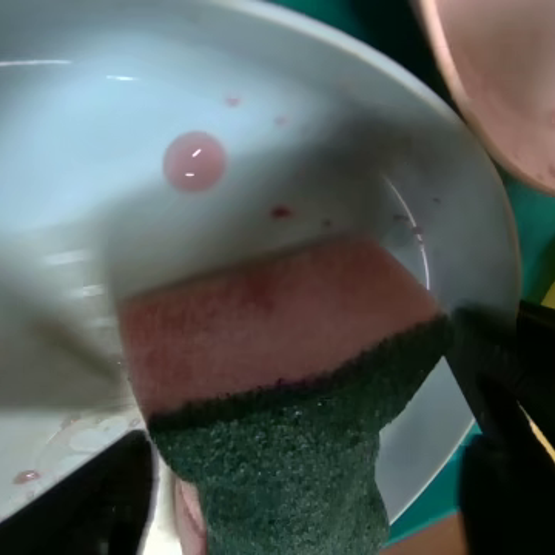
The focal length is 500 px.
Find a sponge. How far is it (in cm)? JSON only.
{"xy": [285, 349], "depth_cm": 8.1}
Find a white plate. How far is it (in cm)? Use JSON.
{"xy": [5, 107], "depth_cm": 6.2}
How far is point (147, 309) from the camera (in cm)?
8.6
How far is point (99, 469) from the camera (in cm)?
7.4
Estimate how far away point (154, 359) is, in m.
0.079
